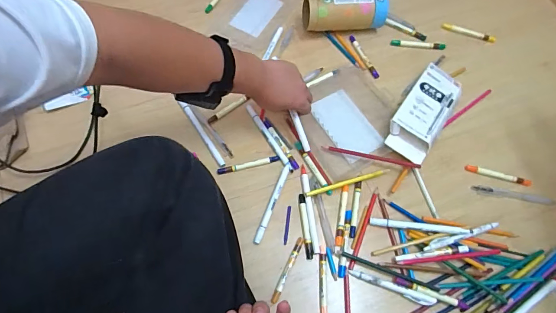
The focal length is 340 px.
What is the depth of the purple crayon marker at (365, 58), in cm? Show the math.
Opposite edges: (349, 35), (377, 78)
True span across the line of sight ≈ 10.1 cm
Apparent span = √((377 - 349)² + (78 - 35)²) = 51 px
Distance = focal length × true span / apparent span = 340 × 10.1 / 51 = 67.3 cm
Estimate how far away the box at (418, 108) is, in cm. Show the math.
Opposite edges: (447, 73), (399, 154)
True span across the line of sight ≈ 17.0 cm
Apparent span = √((447 - 399)² + (154 - 73)²) = 94 px
Distance = focal length × true span / apparent span = 340 × 17.0 / 94 = 61.5 cm
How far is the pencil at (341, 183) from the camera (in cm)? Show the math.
Opposite edges: (305, 195), (389, 170)
True span across the line of sight ≈ 14.7 cm
Apparent span = √((389 - 305)² + (195 - 170)²) = 88 px
Distance = focal length × true span / apparent span = 340 × 14.7 / 88 = 56.8 cm
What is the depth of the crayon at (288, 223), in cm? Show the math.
Opposite edges: (289, 205), (285, 245)
True span across the line of sight ≈ 6.5 cm
Apparent span = √((289 - 285)² + (245 - 205)²) = 40 px
Distance = focal length × true span / apparent span = 340 × 6.5 / 40 = 55.2 cm
